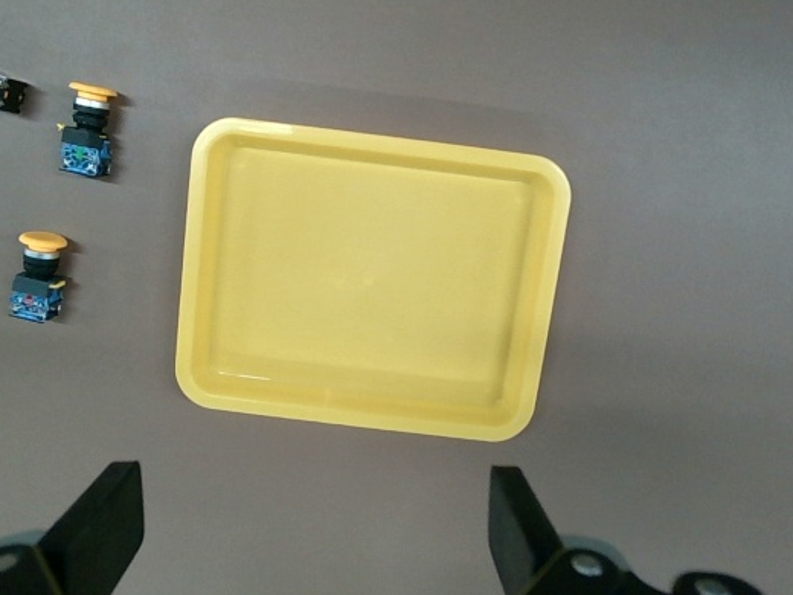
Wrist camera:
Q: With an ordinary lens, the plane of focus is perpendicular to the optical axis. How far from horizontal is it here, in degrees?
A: 12
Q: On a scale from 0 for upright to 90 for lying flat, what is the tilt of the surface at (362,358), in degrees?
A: 90
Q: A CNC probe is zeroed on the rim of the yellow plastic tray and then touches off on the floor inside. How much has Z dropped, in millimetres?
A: 25
